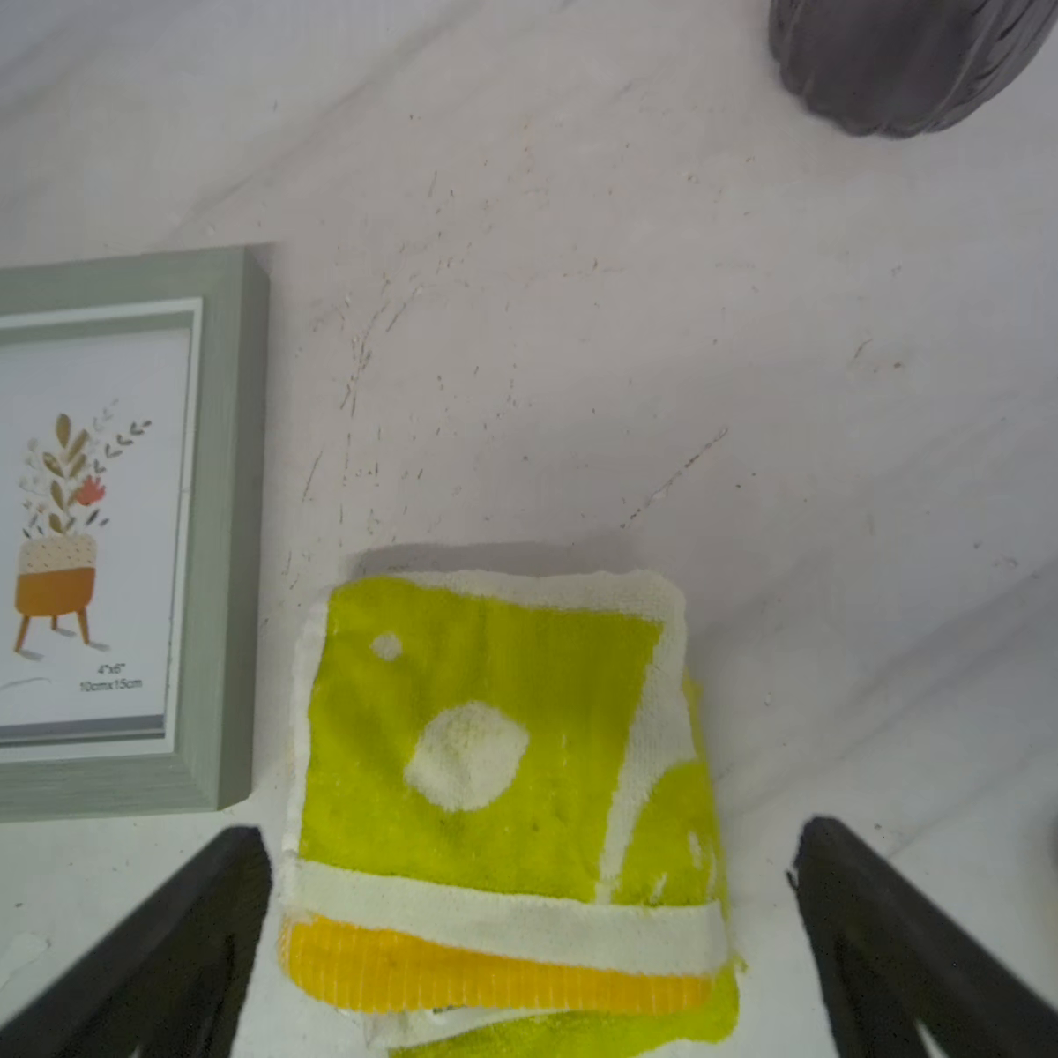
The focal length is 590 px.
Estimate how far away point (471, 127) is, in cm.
26.6
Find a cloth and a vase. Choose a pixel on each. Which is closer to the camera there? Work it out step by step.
Cloth: at (496, 760), depth ≈ 18.9 cm
Vase: at (907, 66), depth ≈ 21.8 cm
Comparison: 18.9 < 21.8
Closer to the camera: cloth
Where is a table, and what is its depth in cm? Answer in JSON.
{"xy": [603, 318], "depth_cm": 24.2}
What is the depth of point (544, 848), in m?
0.18
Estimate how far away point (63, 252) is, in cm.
26.7
